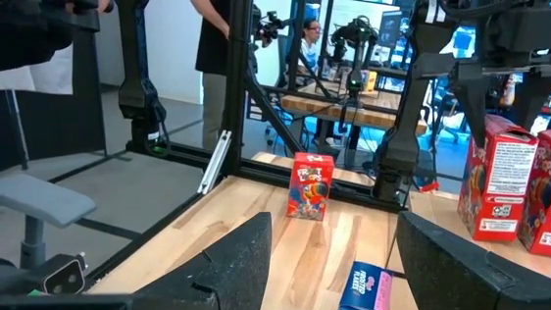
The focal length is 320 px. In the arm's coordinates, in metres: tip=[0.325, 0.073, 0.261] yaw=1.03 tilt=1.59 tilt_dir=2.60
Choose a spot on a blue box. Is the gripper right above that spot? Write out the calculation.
Blue box: at (363, 304)
Where the gripper would land: below the image
Error right in the image: about 0.057 m
Error up in the image: about 0.130 m
Image right, in the arm's axes = (cos(yaw), sin(yaw)) = (cos(1.03), sin(1.03)) = (0.515, 0.857)
Image up, in the arm's axes = (-sin(yaw), cos(yaw)) = (-0.857, 0.515)
Move = error right * image right + error up * image up = 0.057 * (0.515, 0.857) + 0.130 * (-0.857, 0.515) = (-0.082, 0.116) m
Target = tip + move = (0.325, 0.073) + (-0.082, 0.116) = (0.243, 0.189) m
Length of the move = sqrt((-0.082)^2 + 0.116^2) = 0.142 m
Lined up (within 0.02 m)? 0.142 >= 0.02, so no
